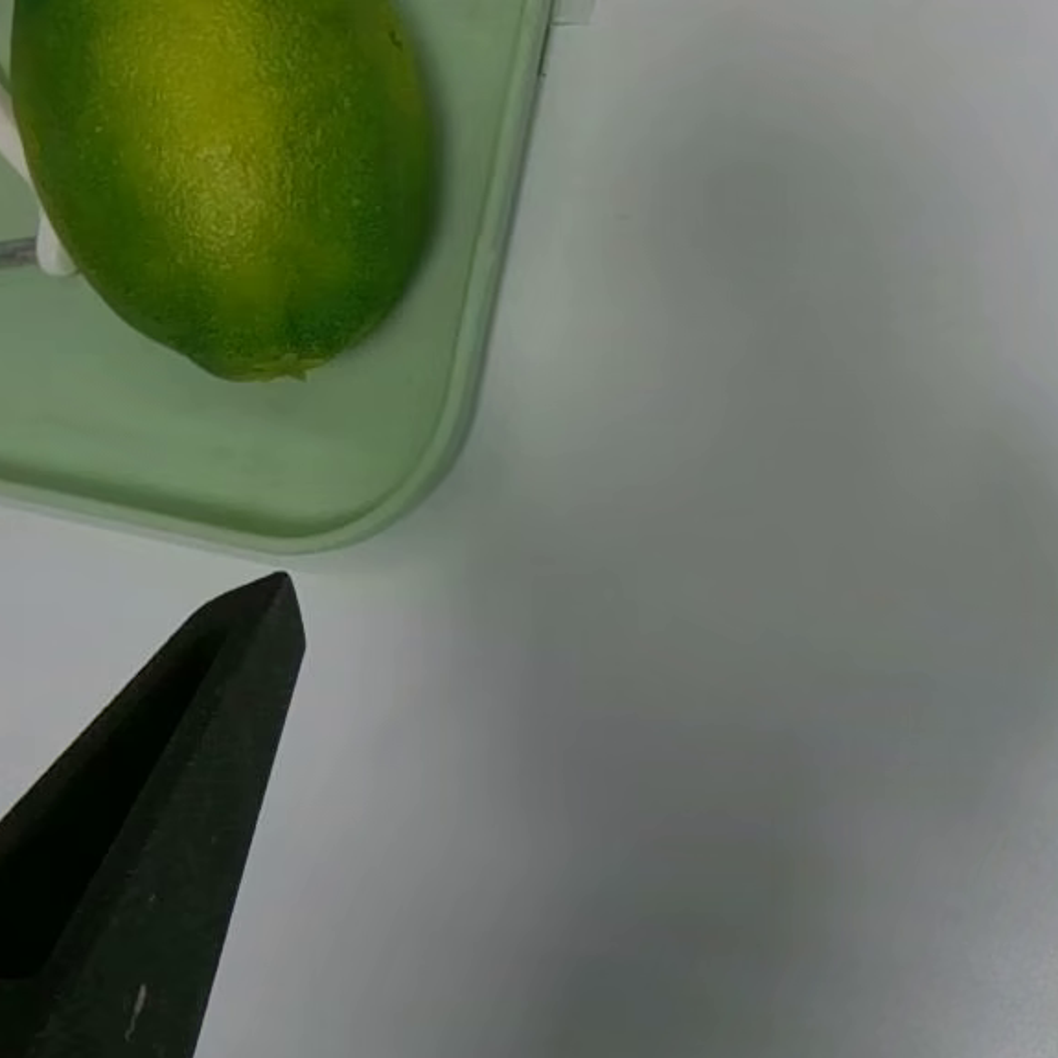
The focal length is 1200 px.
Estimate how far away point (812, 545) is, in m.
0.216
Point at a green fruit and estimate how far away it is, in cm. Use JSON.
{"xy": [225, 131], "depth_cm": 17.8}
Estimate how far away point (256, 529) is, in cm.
24.1
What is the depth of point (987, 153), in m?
0.208
